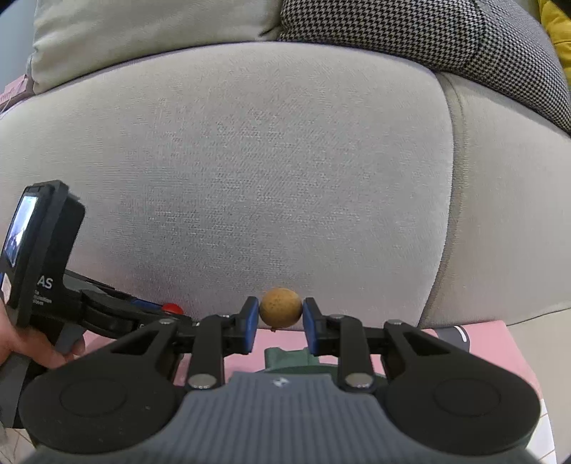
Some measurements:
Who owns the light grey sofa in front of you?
I can't tell from the photo who owns the sofa.
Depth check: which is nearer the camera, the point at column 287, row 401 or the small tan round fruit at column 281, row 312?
The point at column 287, row 401
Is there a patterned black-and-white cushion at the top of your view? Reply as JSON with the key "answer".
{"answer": "yes"}
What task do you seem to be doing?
Gripping a small round brown object
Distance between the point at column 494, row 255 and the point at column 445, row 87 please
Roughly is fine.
221 millimeters
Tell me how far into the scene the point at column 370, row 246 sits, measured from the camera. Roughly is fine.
265 millimeters
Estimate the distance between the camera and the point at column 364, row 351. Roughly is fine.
72 millimeters
